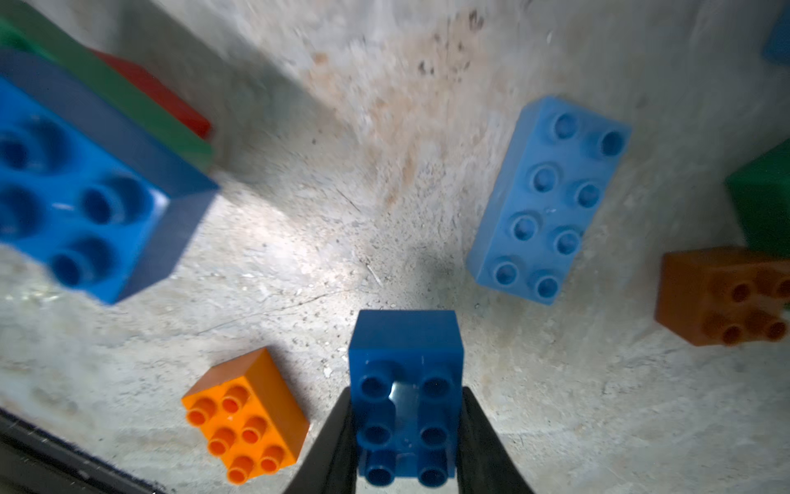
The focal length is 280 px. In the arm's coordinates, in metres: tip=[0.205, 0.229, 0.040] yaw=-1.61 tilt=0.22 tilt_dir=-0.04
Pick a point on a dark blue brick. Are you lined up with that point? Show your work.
Dark blue brick: pixel (406, 342)
Going straight down, the gripper lands at: (401, 403)
Error right in the image ≈ 0.002 m
Error up in the image ≈ 0.028 m
Image right, in the arm's axes = (cos(yaw), sin(yaw)) = (cos(-1.61), sin(-1.61)) = (-0.039, -0.999)
Image up, in the arm's axes = (-sin(yaw), cos(yaw)) = (0.999, -0.039)
Move = error right × image right + error up × image up = 0.002 × (-0.039, -0.999) + 0.028 × (0.999, -0.039) = (0.028, -0.003) m
Goal = tip + move = (0.205, 0.229) + (0.028, -0.003) = (0.233, 0.226) m
Distance to move = √(0.028² + (-0.003)²) = 0.028 m
Lined up (within 0.02 m)? 0.028 ≥ 0.02, so no
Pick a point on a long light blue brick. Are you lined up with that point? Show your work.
Long light blue brick: pixel (547, 201)
Going straight down, the gripper lands at: (401, 403)
Error right in the image ≈ 0.052 m
Error up in the image ≈ 0.062 m
Image right, in the arm's axes = (cos(yaw), sin(yaw)) = (cos(-1.61), sin(-1.61)) = (-0.039, -0.999)
Image up, in the arm's axes = (-sin(yaw), cos(yaw)) = (0.999, -0.039)
Move = error right × image right + error up × image up = 0.052 × (-0.039, -0.999) + 0.062 × (0.999, -0.039) = (0.060, -0.054) m
Goal = tip + move = (0.205, 0.229) + (0.060, -0.054) = (0.265, 0.175) m
Distance to move = √(0.060² + (-0.054)²) = 0.081 m
Lined up (within 0.02 m)? 0.081 ≥ 0.02, so no
